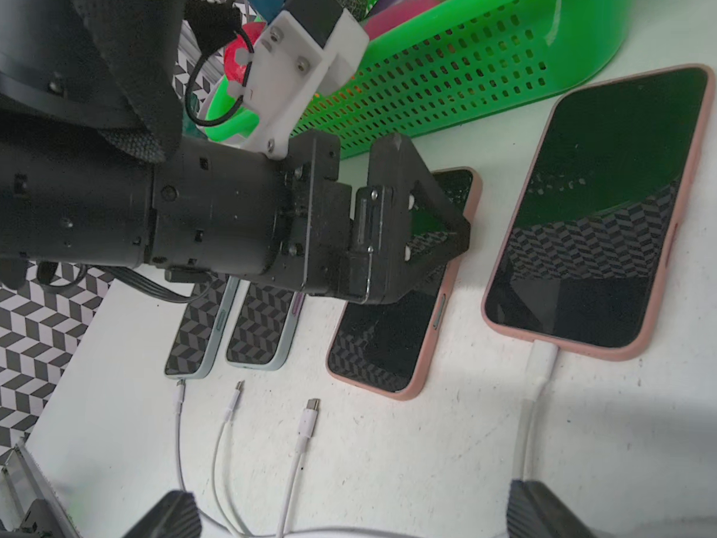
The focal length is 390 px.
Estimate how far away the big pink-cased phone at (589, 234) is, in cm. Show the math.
Physical size ~ 14.7 cm
Opposite edges: (559, 347), (632, 75)
Apparent size = sqrt((632 - 559)**2 + (347 - 75)**2) = 282 px
Depth = focal length * physical size / apparent size = 390 * 14.7 / 282 = 20.3 cm
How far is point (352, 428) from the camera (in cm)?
23.0
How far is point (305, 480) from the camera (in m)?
0.23
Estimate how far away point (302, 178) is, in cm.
17.0
